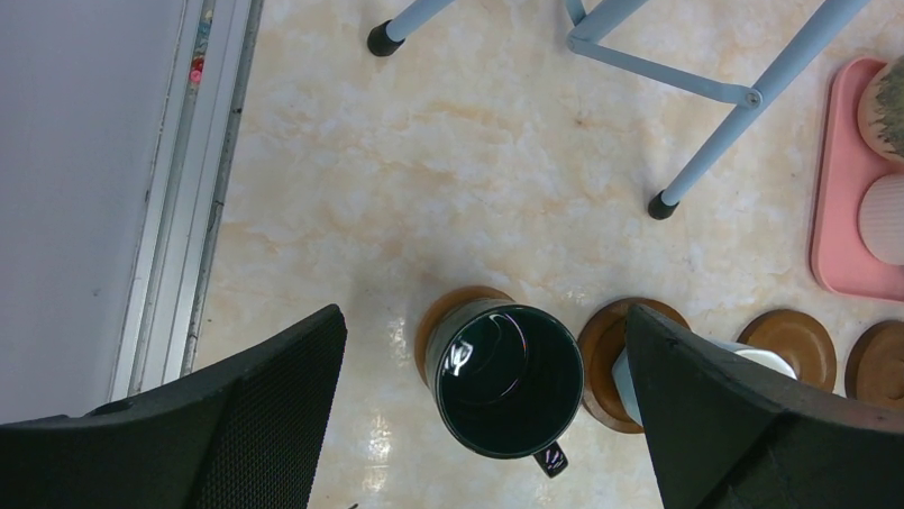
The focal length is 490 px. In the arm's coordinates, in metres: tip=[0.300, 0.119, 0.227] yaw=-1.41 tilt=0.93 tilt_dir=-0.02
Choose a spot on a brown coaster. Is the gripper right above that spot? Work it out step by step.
Brown coaster: at (785, 333)
Spot straight below the gripper: (416, 291)
Gap right in the image ≈ 0.325 m
Gap up in the image ≈ -0.038 m
Image right, in the arm's axes = (cos(yaw), sin(yaw)) = (cos(-1.41), sin(-1.41)) = (0.160, -0.987)
Image up, in the arm's axes = (-sin(yaw), cos(yaw)) = (0.987, 0.160)
Move = gap right × image right + gap up × image up = 0.325 × (0.160, -0.987) + (-0.038) × (0.987, 0.160) = (0.014, -0.327) m
Goal = tip + move = (0.300, 0.119) + (0.014, -0.327) = (0.314, -0.208) m
Distance to move = √(0.014² + (-0.327)²) = 0.327 m
Lined up (within 0.02 m)? 0.327 ≥ 0.02, so no
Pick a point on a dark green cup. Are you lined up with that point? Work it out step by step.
Dark green cup: at (504, 358)
Spot straight below the gripper: (416, 291)
Gap right in the image ≈ 0.065 m
Gap up in the image ≈ -0.049 m
Image right, in the arm's axes = (cos(yaw), sin(yaw)) = (cos(-1.41), sin(-1.41)) = (0.160, -0.987)
Image up, in the arm's axes = (-sin(yaw), cos(yaw)) = (0.987, 0.160)
Move = gap right × image right + gap up × image up = 0.065 × (0.160, -0.987) + (-0.049) × (0.987, 0.160) = (-0.038, -0.072) m
Goal = tip + move = (0.300, 0.119) + (-0.038, -0.072) = (0.262, 0.047) m
Distance to move = √((-0.038)² + (-0.072)²) = 0.081 m
Lined up (within 0.02 m)? 0.081 ≥ 0.02, so no
